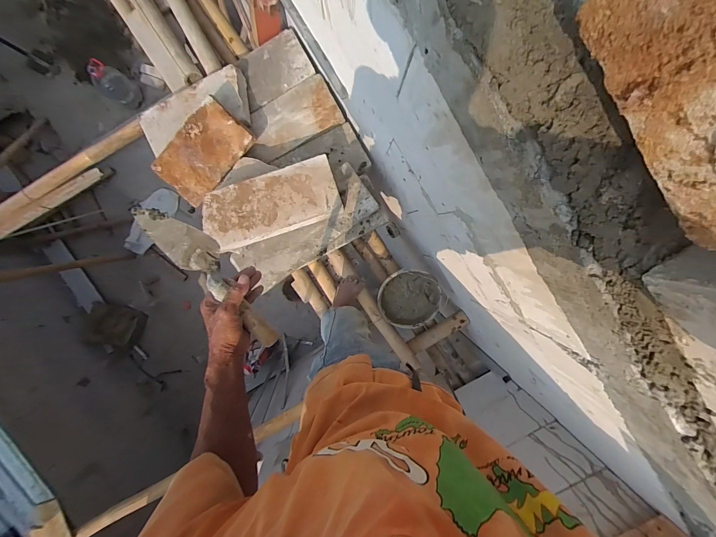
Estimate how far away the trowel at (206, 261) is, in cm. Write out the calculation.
Opposite edges: (136, 207), (278, 340)
Actual span ≈ 30.6 cm
Apparent span = sqrt((278 - 136)^2 + (340 - 207)^2) = 195 px
Focal length ≈ 310 px
Depth = focal length * actual span / apparent span = 310 * 30.6 / 195 = 48.6 cm
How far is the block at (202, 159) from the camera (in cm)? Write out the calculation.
Opposite edges: (233, 116), (171, 186)
Actual span ≈ 34.0 cm
Apparent span = sqrt((233 - 171)^2 + (186 - 116)^2) = 94 px
Depth = focal length * actual span / apparent span = 310 * 34.0 / 94 = 112.1 cm
